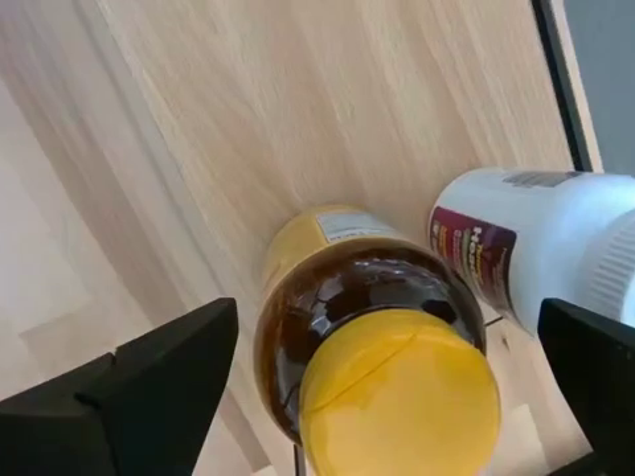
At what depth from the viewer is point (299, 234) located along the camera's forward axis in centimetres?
17.4

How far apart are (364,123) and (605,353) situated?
163 millimetres

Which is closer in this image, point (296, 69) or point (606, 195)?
point (606, 195)

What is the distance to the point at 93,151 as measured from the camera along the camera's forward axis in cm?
24.9

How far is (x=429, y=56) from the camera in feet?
0.698

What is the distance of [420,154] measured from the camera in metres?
0.221

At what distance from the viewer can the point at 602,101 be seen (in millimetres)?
1086

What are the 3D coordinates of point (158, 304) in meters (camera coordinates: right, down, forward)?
(-0.096, 0.041, 0.268)

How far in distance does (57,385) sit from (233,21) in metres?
0.184

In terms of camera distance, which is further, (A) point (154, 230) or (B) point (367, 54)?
(A) point (154, 230)

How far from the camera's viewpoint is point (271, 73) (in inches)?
8.20

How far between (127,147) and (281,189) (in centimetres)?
9.8

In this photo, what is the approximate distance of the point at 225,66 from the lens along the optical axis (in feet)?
0.676

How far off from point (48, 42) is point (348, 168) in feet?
0.570

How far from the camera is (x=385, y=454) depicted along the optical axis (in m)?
0.094

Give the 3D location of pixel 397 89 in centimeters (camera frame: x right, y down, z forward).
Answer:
(4.1, -7.6, 21.4)

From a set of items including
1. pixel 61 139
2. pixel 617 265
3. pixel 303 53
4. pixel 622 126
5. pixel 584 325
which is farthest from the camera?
pixel 622 126

